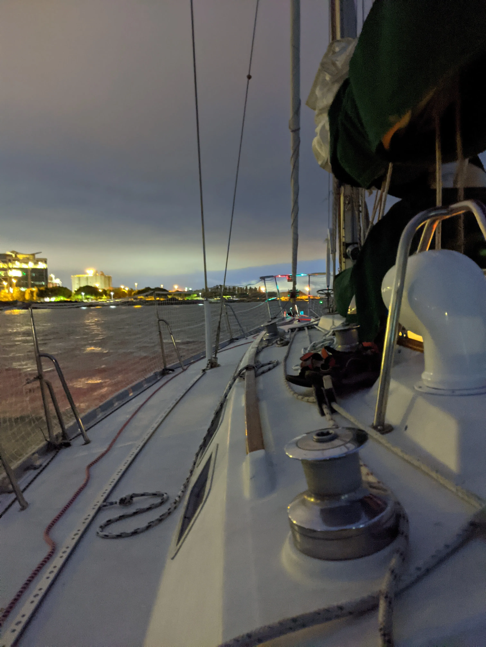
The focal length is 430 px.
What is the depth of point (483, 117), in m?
1.112
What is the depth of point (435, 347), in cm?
89.1
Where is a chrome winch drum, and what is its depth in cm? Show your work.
Location: (338, 498)
Endpoints: (319, 429), (355, 558)
Span in pixels = sqrt((355 - 319)^2 + (558 - 429)^2) = 134 px
Physical span ≈ 20.1 cm
Distance = focal length * physical span / span in pixels = 430 * 20.1 / 134 = 64.5 cm
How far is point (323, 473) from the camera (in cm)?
65.1
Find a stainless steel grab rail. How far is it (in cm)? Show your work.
Location: (52, 393)
Endpoints: (28, 308), (66, 439)
Span in pixels = sqrt((66 - 28)^2 + (439 - 308)^2) = 136 px
Physical span ≈ 61.5 cm
Distance = focal length * physical span / span in pixels = 430 * 61.5 / 136 = 194.4 cm
